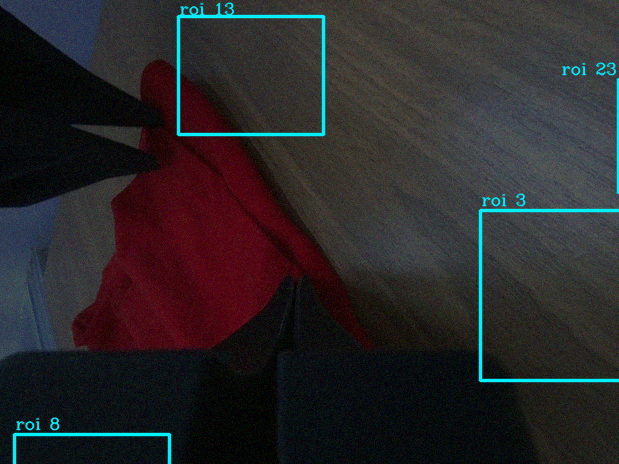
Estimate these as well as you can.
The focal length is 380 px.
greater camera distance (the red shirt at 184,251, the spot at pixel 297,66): The red shirt at 184,251.
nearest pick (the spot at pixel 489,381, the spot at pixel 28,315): The spot at pixel 489,381.
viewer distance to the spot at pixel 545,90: 101 mm.
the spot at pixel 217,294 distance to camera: 192 mm.
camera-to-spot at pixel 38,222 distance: 528 mm.
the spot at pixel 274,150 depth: 181 mm.
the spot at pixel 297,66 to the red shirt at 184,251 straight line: 114 mm.
